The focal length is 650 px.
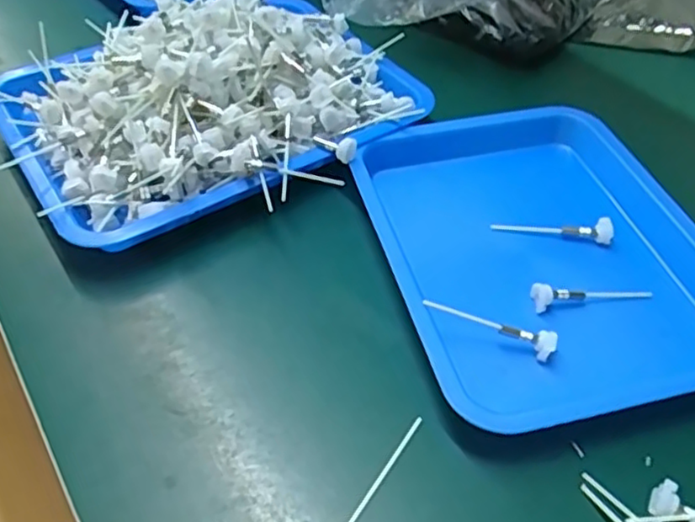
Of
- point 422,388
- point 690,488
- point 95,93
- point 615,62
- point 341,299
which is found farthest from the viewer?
point 615,62

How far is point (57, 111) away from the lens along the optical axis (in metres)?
0.54

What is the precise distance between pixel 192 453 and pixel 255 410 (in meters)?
0.04

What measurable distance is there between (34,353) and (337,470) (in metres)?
0.22

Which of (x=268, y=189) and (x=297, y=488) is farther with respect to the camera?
(x=268, y=189)

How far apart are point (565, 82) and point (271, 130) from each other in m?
0.36

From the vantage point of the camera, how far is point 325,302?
459 mm

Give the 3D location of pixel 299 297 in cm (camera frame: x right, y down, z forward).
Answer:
(-3.3, 2.6, 45.9)

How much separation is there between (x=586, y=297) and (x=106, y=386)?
0.32 metres

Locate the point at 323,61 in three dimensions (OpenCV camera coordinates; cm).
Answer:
(-2.1, -17.5, 57.2)

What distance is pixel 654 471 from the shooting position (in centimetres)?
37.1

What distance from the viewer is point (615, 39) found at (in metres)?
0.73

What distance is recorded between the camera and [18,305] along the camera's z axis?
46.3cm

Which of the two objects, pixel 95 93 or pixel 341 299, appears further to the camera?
pixel 95 93

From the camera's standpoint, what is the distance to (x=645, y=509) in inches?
14.07

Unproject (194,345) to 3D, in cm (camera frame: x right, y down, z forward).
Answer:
(-10.0, 5.5, 42.7)

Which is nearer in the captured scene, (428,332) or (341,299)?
(428,332)

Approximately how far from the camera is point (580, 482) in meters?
0.37

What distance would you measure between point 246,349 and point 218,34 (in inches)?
11.16

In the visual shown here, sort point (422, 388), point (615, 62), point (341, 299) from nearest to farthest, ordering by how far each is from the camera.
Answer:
point (422, 388)
point (341, 299)
point (615, 62)

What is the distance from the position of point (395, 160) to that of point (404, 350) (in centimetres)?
18.9

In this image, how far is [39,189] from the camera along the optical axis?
50.3cm

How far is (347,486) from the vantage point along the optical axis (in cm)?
36.2
